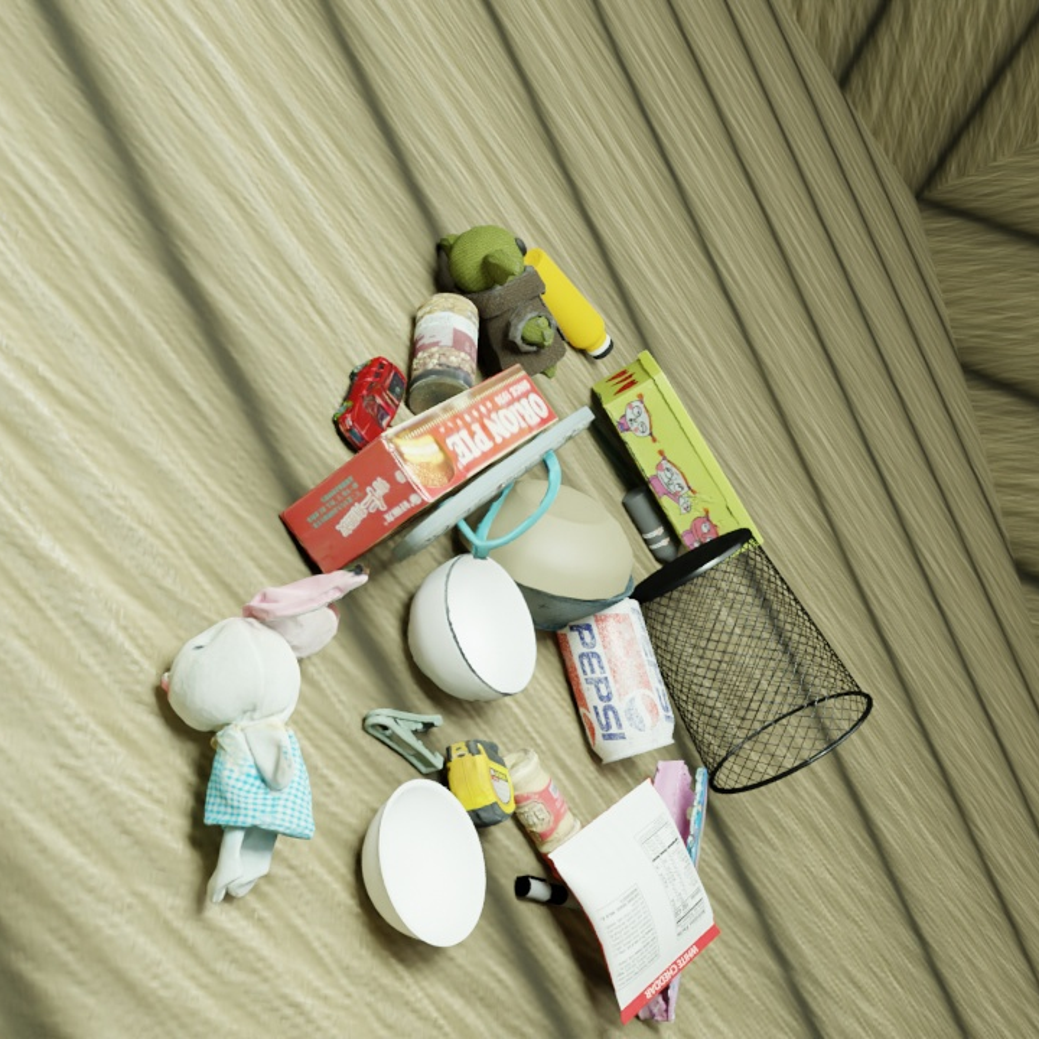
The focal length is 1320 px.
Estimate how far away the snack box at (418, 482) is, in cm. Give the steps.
Endpoints: (306, 556), (532, 379)
Actual span: about 21.8 cm
Span in pixels = sqrt((532 - 306)^2 + (556 - 379)^2) = 287 px
Depth = focal length * actual span / span in pixels = 1320 * 21.8 / 287 = 100.3 cm
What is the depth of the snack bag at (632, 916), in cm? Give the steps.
Endpoints: (646, 783), (628, 1021)
Actual span: about 18.9 cm
Span in pixels = sqrt((646 - 628)^2 + (1021 - 783)^2) = 239 px
Depth = focal length * actual span / span in pixels = 1320 * 18.9 / 239 = 104.4 cm
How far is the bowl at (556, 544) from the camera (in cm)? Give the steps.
Endpoints: (499, 510), (630, 580)
Actual span: about 12.4 cm
Span in pixels = sqrt((630 - 499)^2 + (580 - 510)^2) = 149 px
Depth = focal length * actual span / span in pixels = 1320 * 12.4 / 149 = 109.9 cm
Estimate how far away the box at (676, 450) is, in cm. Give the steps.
Endpoints: (646, 351), (758, 543)
Actual span: about 23.7 cm
Span in pixels = sqrt((758 - 646)^2 + (543 - 351)^2) = 222 px
Depth = focal length * actual span / span in pixels = 1320 * 23.7 / 222 = 140.9 cm
